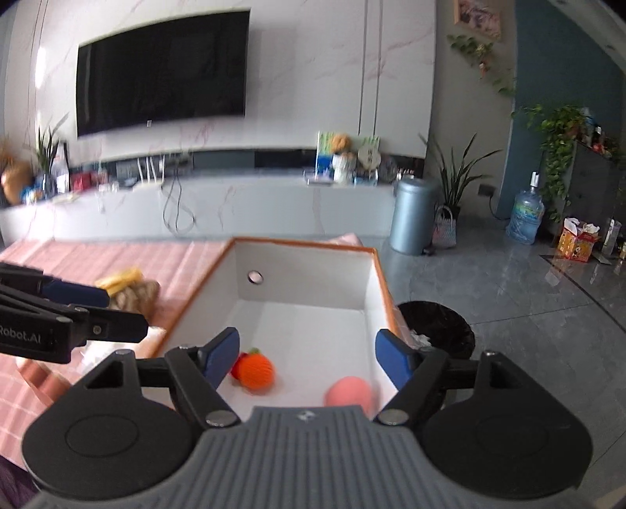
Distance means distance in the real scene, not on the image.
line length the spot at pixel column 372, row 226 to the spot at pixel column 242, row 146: 0.9 m.
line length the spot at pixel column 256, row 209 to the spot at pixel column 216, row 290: 1.3 m.
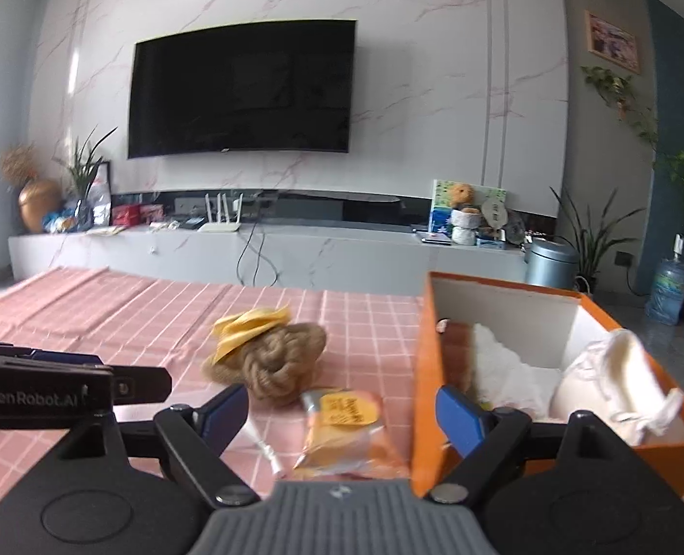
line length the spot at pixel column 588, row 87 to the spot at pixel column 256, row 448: 2.3 m.
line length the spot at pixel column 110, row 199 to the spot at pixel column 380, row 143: 1.6 m.
